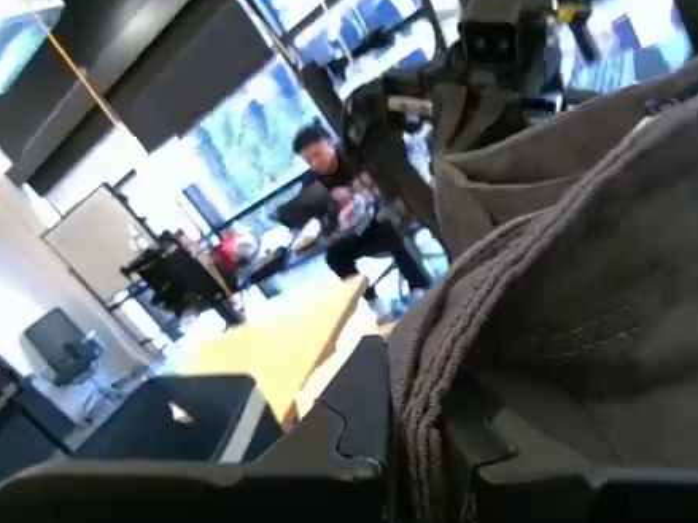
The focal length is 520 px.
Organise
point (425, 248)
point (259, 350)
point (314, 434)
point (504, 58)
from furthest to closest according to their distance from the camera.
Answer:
point (425, 248) → point (259, 350) → point (504, 58) → point (314, 434)

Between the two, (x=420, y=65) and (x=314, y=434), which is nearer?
(x=314, y=434)

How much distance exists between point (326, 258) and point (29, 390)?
88.55 inches

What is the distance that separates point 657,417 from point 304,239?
7.990 ft

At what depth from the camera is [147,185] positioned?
13.099ft

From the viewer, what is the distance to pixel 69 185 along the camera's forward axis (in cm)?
421.3

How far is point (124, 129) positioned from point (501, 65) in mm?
3958

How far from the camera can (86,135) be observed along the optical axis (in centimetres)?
394.6

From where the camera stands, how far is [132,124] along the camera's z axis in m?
3.782

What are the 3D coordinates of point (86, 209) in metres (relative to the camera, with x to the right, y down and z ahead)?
(-2.197, -0.439, 4.227)

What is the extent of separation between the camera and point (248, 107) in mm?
3525

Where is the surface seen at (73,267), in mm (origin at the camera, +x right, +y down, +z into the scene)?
(-2482, 57, 4536)

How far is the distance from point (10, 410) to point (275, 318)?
2.557m

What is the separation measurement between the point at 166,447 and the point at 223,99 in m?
3.167

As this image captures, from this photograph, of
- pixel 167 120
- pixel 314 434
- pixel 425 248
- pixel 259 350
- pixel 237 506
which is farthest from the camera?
pixel 167 120

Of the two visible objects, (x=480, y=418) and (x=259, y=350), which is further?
(x=259, y=350)

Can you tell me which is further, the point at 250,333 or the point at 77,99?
the point at 77,99

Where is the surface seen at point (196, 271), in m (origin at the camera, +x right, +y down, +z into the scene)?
(-0.795, 0.050, 2.649)

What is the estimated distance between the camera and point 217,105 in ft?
11.714

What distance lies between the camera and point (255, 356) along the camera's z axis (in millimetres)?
1378

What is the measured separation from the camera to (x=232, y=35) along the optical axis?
10.881 ft

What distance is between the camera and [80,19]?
347.0 centimetres

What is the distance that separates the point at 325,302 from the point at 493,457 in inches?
52.28
